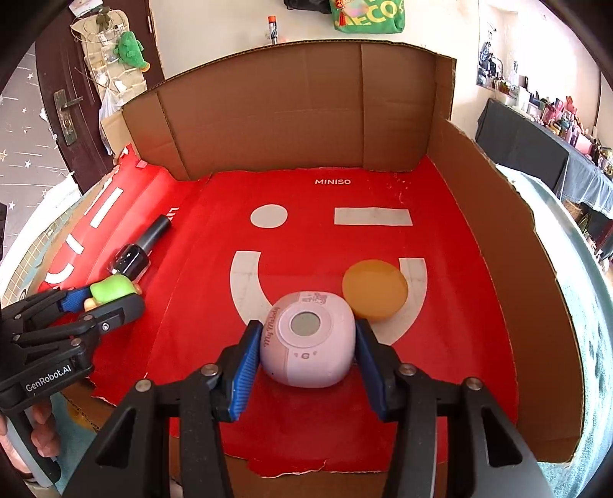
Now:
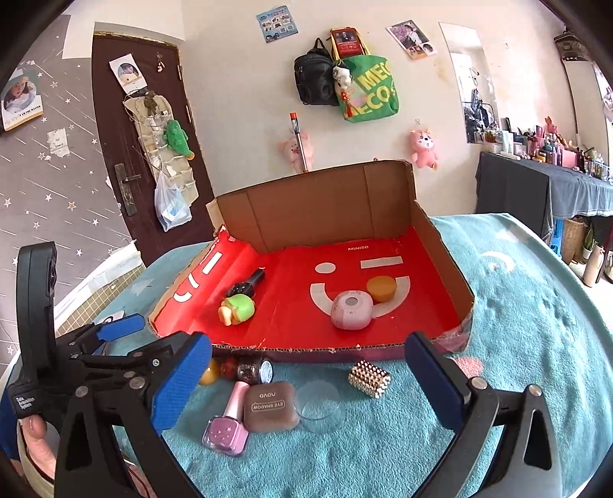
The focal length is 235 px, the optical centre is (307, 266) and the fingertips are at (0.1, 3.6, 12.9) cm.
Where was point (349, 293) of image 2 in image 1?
[302, 299]
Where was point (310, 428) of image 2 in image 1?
out of view
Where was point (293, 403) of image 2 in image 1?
out of view
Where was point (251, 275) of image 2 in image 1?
[148, 229]
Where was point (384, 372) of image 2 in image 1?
out of view
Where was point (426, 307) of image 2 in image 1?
[461, 338]
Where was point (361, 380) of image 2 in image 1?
out of view
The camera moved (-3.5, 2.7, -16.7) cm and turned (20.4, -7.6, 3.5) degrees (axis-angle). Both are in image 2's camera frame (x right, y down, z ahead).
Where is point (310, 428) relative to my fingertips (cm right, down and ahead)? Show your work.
In image 1: out of view, so can't triangulate
Depth by eye: about 16.4 cm
Right of the camera: about 0.3 cm
Down from the camera: about 13.6 cm
Offset = (right, down, depth) - fingertips = (0.3, 13.6, 16.4) - (0.1, 3.6, 12.9) = (0.2, 10.0, 3.5) cm
Between the fingers? no
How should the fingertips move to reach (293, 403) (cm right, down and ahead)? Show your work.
In image 1: out of view, so can't triangulate
Depth by eye: about 17.4 cm
Right of the camera: about -1.2 cm
Down from the camera: about 11.6 cm
Offset = (right, down, depth) - fingertips = (-1.2, 11.6, 17.4) - (0.1, 3.6, 12.9) = (-1.3, 8.0, 4.5) cm
Between the fingers? no
